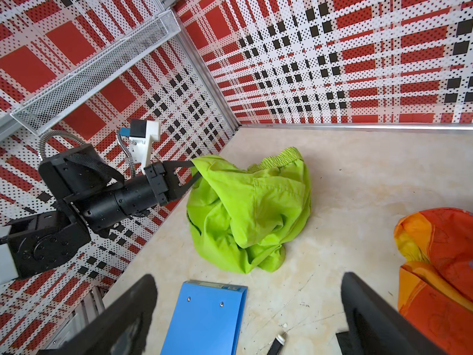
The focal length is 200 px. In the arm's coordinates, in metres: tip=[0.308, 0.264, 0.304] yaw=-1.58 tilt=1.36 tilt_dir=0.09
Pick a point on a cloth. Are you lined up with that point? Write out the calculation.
Cloth: at (248, 209)
Where the gripper would land, going straight down: below the image
Gap right in the image ≈ -0.065 m
Gap up in the image ≈ 0.172 m
Image right, in the arm's axes = (cos(yaw), sin(yaw)) = (cos(-1.58), sin(-1.58)) = (-0.009, -1.000)
Image up, in the arm's axes = (-sin(yaw), cos(yaw)) = (1.000, -0.009)
Move = gap right · image right + gap up · image up = -0.065 · (-0.009, -1.000) + 0.172 · (1.000, -0.009) = (0.173, 0.063) m
New position = tip + move = (0.308, 0.264) + (0.173, 0.063) = (0.481, 0.327) m
Length of the move = √(0.173² + 0.063²) = 0.184 m
Lined up (within 0.02 m)? 0.184 ≥ 0.02, so no
